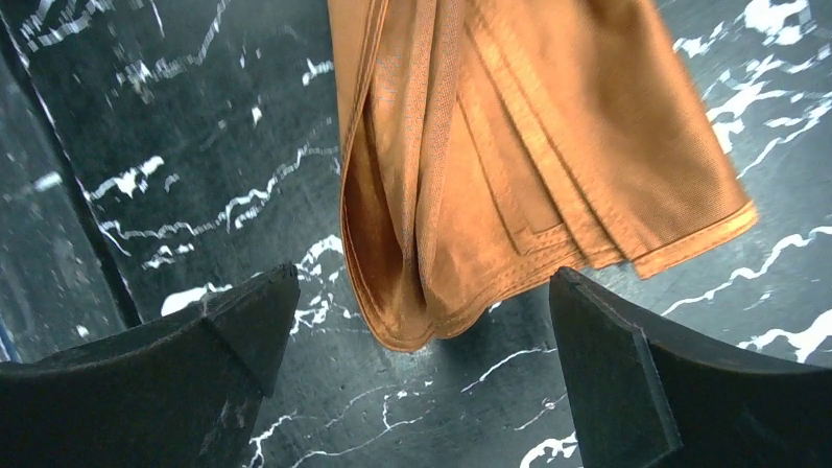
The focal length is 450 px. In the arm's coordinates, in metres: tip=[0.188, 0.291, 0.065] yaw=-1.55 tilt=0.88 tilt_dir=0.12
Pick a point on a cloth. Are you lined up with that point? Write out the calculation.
Cloth: pixel (536, 162)
Where the gripper would land if it went straight down: (429, 268)
Gap right in the picture: about 0.043 m
Gap up in the picture: about 0.043 m
Picture right, in the arm's axes = (cos(yaw), sin(yaw)) = (cos(-1.55), sin(-1.55)) = (0.021, -1.000)
Picture up, in the arm's axes = (-sin(yaw), cos(yaw)) = (1.000, 0.021)
Move = gap right * picture right + gap up * picture up = 0.043 * (0.021, -1.000) + 0.043 * (1.000, 0.021) = (0.044, -0.042) m
Goal = tip + move = (0.188, 0.291) + (0.044, -0.042) = (0.232, 0.249) m
Length of the move = sqrt(0.044^2 + (-0.042)^2) = 0.061 m
Lined up (within 0.02 m)? 0.061 >= 0.02, so no
